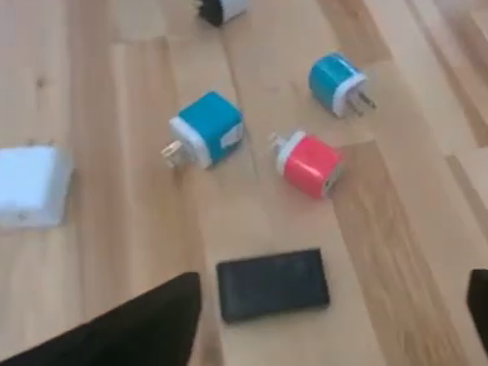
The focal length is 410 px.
**Which way must the red block located at (311, 164) move to reach the white block located at (25, 186), left or right?**
Left.

**Does moving the gripper forward 0.065 metres result in the fingertips passing the white block located at (25, 186)? Return a boolean.**
False

